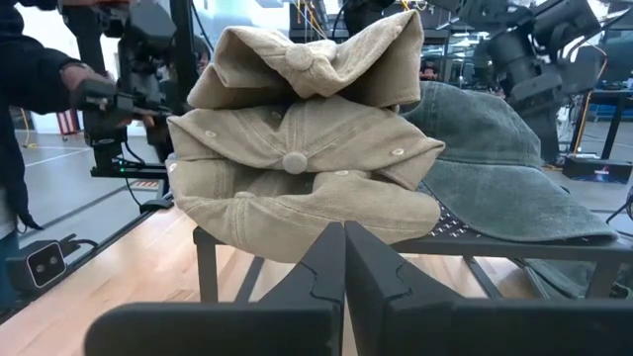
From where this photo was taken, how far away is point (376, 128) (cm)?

20.4 cm

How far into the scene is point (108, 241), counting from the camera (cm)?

50.2 cm

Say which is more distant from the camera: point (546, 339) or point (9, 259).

point (9, 259)

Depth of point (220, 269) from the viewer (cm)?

42.7 cm

